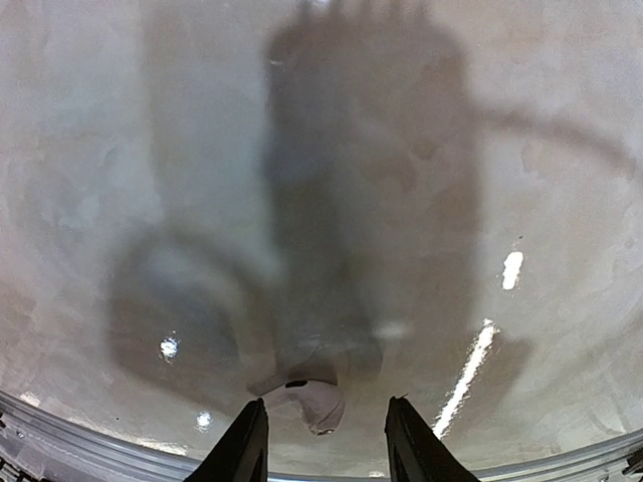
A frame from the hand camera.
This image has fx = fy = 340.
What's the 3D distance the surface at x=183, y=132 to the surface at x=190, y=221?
2.1 cm
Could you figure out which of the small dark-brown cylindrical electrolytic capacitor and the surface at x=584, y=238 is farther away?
No small dark-brown cylindrical electrolytic capacitor in view
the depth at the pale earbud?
9.6 cm
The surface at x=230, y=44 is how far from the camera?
5.5 cm
